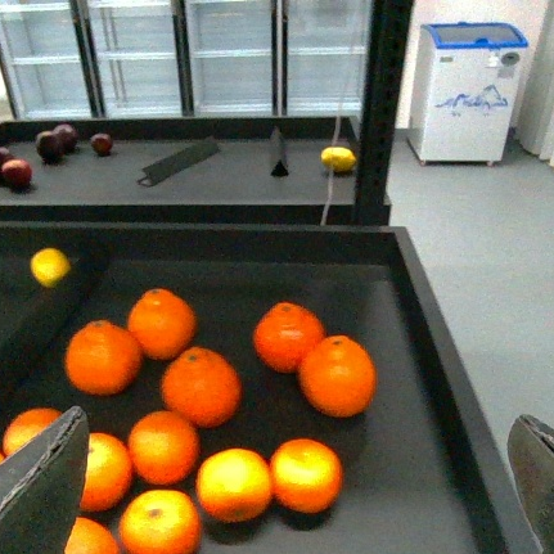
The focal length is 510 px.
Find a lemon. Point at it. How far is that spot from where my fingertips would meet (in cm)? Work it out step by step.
Where the fingertips would meet: pixel (296, 429), depth ≈ 10.0 cm
Lemon: pixel (48, 264), depth ≈ 90.0 cm
Ahead = object depth - fingertip depth = 90.0 - 10.0 = 80.0 cm
Right of the fingertips ≈ -37.5 cm
Down from the fingertips ≈ -11.2 cm
Straight-line distance = √(ahead² + right² + down²) = √(80.0² + (-37.5)² + (-11.2)²) = 89.1 cm
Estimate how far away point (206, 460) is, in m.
0.54
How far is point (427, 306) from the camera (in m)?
0.77
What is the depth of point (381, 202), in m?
1.02
